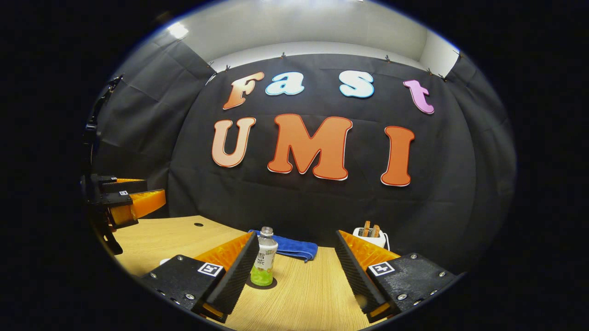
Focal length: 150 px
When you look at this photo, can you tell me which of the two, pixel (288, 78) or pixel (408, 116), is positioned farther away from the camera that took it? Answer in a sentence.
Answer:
It's pixel (288, 78).
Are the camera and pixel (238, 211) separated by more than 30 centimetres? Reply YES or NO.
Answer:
YES.
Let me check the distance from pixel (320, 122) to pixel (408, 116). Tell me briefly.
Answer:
Roughly 46.0 centimetres.
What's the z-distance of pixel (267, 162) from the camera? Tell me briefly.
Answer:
Around 64.3 centimetres.
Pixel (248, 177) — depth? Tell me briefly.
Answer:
Depth: 65.5 centimetres.
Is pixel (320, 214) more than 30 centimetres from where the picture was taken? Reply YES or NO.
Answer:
YES.
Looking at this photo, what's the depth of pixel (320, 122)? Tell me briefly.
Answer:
Roughly 61.7 centimetres.
